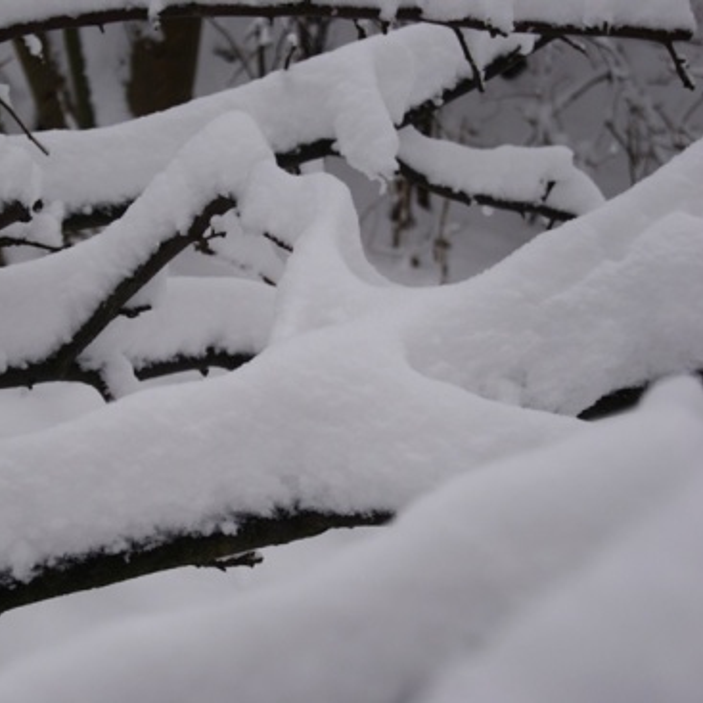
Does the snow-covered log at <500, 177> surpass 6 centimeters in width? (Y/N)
Y

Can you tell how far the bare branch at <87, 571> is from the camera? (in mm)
about 1497 millimeters

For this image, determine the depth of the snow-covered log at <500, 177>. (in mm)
about 2589 millimeters

